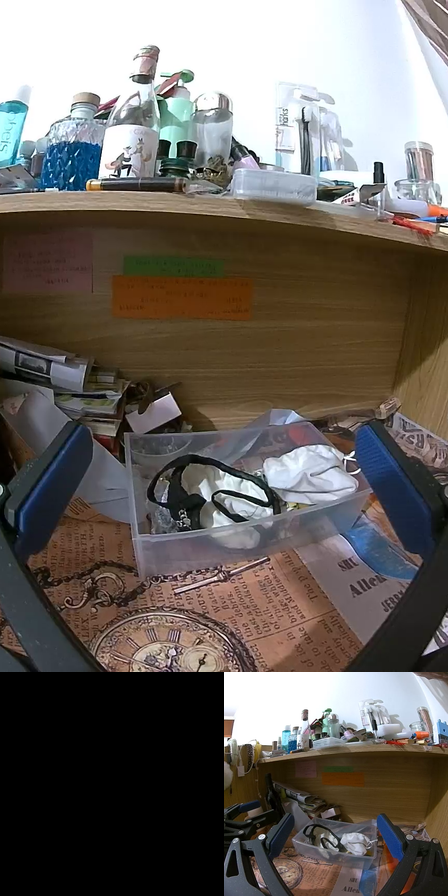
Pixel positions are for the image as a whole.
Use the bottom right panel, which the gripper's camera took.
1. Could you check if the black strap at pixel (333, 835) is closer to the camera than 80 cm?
Yes
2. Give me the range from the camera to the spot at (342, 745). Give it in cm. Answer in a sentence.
Looking through the camera, the spot at (342, 745) is about 23.8 cm away.
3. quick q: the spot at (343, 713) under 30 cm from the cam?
No
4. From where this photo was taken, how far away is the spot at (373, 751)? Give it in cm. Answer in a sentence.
The estimated depth of the spot at (373, 751) from the camera is 22.4 cm.
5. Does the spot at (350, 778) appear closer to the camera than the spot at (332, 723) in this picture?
No
